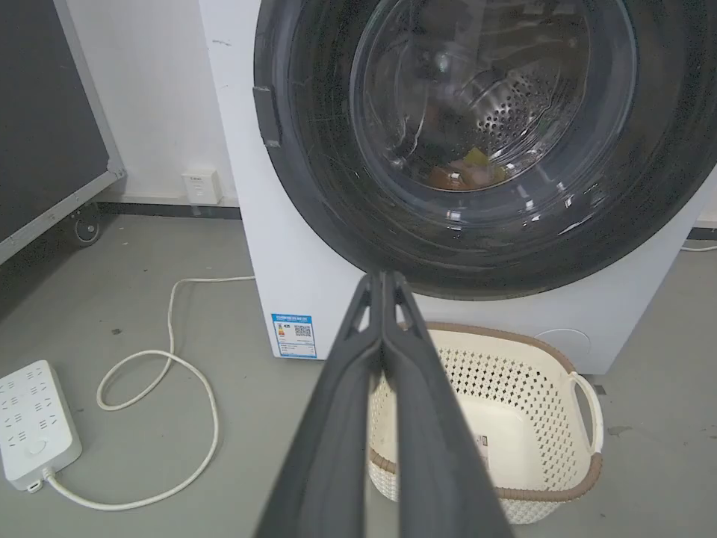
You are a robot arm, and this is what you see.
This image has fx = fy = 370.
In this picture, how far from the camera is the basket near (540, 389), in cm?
I'd estimate 55.4 cm.

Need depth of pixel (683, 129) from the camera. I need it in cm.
33.5 cm from the camera.

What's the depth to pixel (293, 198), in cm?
I'd say 45.2 cm.

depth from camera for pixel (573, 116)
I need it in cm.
Approximately 41.0 cm.

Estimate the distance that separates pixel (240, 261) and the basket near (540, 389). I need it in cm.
Roughly 76.9 cm.

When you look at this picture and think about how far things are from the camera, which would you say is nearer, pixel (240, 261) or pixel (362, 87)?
The nearer one is pixel (362, 87).

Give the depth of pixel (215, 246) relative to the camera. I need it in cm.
Its depth is about 106.0 cm.

